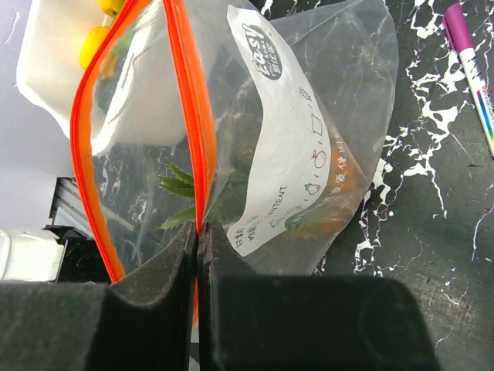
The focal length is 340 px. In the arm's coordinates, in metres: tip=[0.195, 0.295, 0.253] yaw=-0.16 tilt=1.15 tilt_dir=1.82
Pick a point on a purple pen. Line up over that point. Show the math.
Purple pen: pixel (477, 84)
Where the gripper would land: (367, 226)
Error right in the picture ≈ 0.096 m
Error up in the picture ≈ 0.114 m
Picture right, in the arm's axes = (cos(yaw), sin(yaw)) = (cos(-0.16), sin(-0.16)) = (0.987, -0.159)
Picture up, in the arm's axes = (-sin(yaw), cos(yaw)) = (0.159, 0.987)
Move = error right × picture right + error up × picture up = 0.096 × (0.987, -0.159) + 0.114 × (0.159, 0.987) = (0.113, 0.097) m
Target = tip + move = (0.195, 0.295) + (0.113, 0.097) = (0.308, 0.392) m
Distance to move = √(0.113² + 0.097²) = 0.149 m
Already lined up (within 0.02 m)? 0.149 ≥ 0.02, so no
